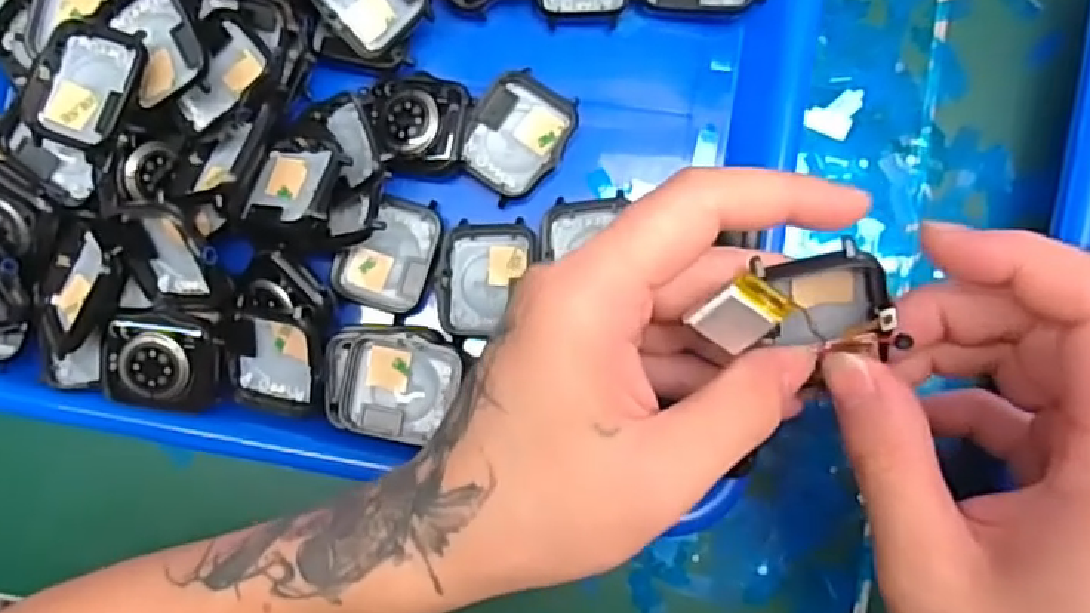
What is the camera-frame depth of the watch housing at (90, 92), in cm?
29.2
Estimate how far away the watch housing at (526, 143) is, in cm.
32.3
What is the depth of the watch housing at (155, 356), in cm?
30.4
